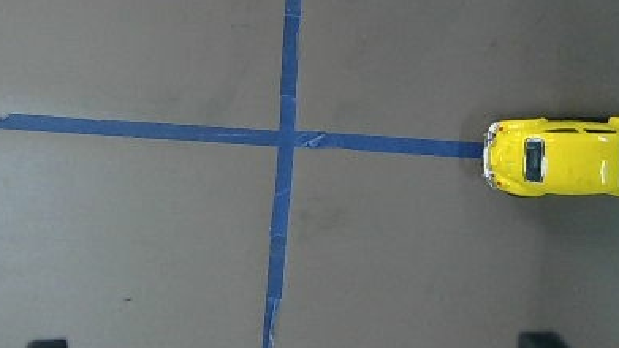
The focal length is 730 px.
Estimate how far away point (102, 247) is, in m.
0.467
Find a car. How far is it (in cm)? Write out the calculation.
Position in the image: (616, 155)
Opposite edges: (576, 119), (576, 193)
Apparent size = 193 - 119 = 74 px
Real size ≈ 4.4 cm
Distance = focal length * real size / apparent size = 730 * 4.4 / 74 = 43.4 cm
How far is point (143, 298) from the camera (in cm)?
46.8
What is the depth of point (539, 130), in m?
0.429
